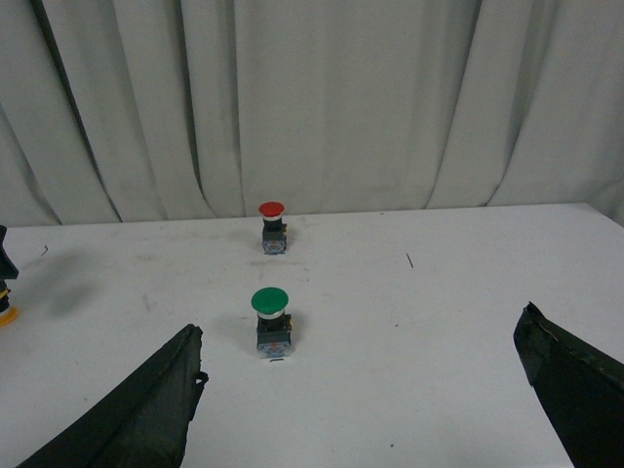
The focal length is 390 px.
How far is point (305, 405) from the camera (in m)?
0.379
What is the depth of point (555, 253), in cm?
59.7
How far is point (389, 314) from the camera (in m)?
0.488
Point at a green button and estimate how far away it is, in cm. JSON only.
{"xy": [269, 301], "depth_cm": 39.8}
